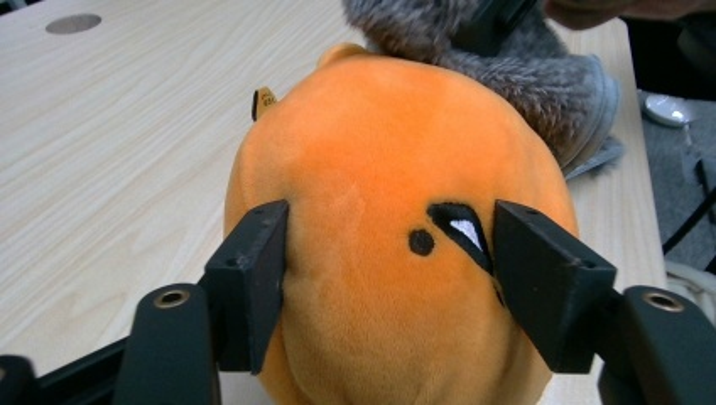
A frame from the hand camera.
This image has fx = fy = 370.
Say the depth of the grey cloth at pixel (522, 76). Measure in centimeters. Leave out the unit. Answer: 13.7
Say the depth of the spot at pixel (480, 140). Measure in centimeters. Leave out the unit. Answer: 9.3
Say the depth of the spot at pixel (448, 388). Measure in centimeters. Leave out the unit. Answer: 8.2
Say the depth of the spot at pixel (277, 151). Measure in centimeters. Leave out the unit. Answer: 9.3
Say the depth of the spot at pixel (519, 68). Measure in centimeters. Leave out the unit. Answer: 13.9
